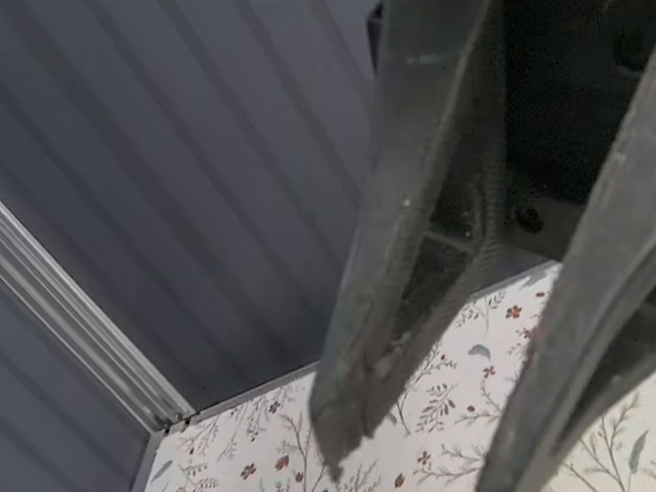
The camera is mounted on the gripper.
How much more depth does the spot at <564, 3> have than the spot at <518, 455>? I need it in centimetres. Roughly 2.9 cm
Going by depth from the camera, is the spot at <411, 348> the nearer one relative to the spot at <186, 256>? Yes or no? Yes
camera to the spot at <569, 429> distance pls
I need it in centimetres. Roughly 10.6 cm
